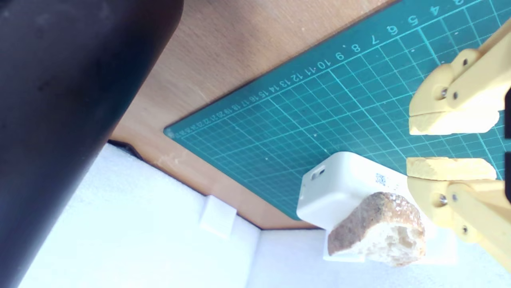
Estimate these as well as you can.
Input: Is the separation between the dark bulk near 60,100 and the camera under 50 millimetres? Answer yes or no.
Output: no
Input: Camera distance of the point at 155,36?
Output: It's about 17.8 centimetres away.
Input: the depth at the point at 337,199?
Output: 33.4 centimetres, roughly.
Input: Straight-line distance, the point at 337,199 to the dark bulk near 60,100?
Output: Estimated: 28.6 centimetres.
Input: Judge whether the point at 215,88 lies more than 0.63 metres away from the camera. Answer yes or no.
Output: no
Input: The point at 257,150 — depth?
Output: The depth is 41.2 centimetres.
